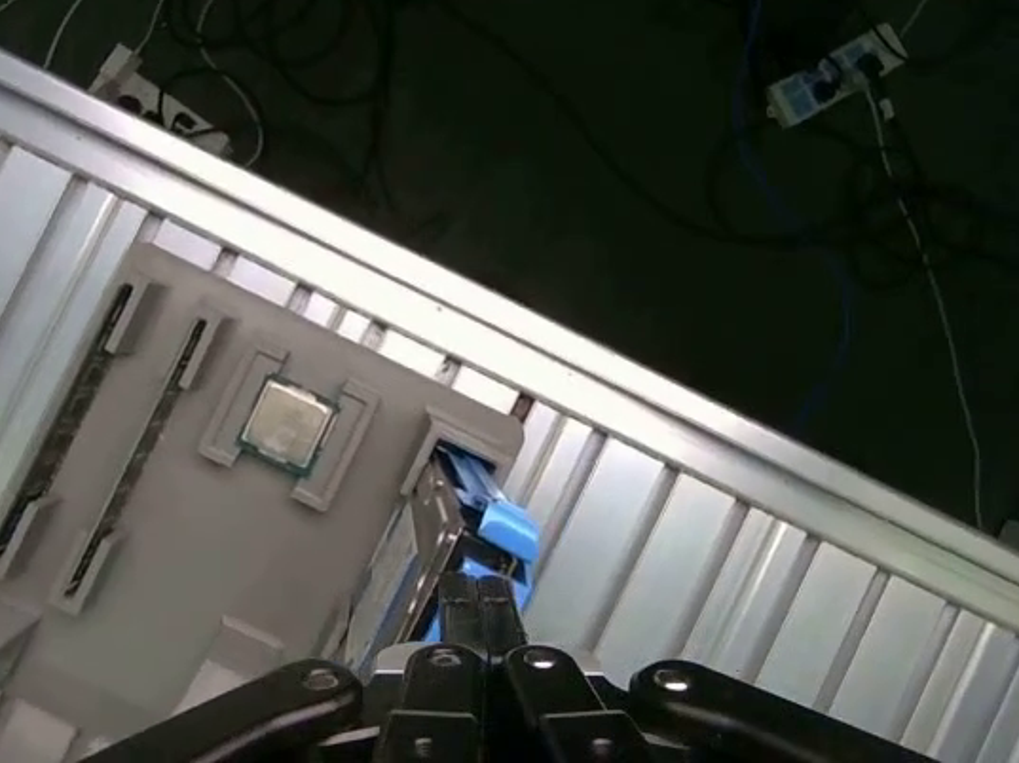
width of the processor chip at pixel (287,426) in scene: 3.4 centimetres
